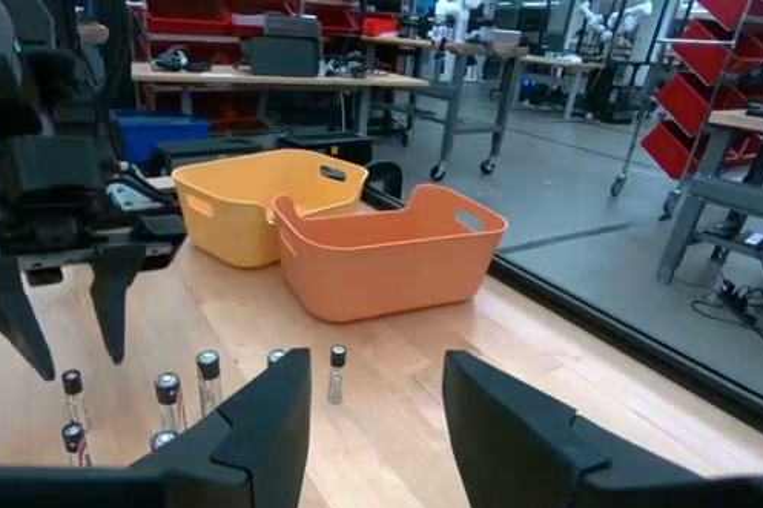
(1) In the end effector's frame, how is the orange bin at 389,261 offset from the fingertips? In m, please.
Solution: You'd move 0.035 meters to the right, 0.078 meters down and 0.303 meters forward.
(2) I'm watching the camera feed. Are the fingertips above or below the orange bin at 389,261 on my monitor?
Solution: In the photo, the fingertips are below the orange bin at 389,261.
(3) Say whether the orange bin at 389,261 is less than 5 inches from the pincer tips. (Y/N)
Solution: N
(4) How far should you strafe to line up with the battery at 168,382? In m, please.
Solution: Something like 0.105 meters to the left.
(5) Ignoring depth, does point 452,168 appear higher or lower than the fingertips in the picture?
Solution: In the picture, point 452,168 appears higher than the fingertips.
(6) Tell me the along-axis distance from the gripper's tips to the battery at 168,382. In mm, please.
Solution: Roughly 149 millimeters ahead of the tips.
